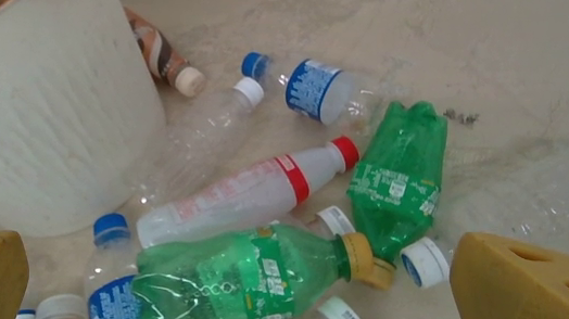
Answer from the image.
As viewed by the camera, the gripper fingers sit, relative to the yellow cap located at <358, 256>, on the left.
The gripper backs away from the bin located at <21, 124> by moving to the right.
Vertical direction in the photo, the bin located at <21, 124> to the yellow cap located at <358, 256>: down.
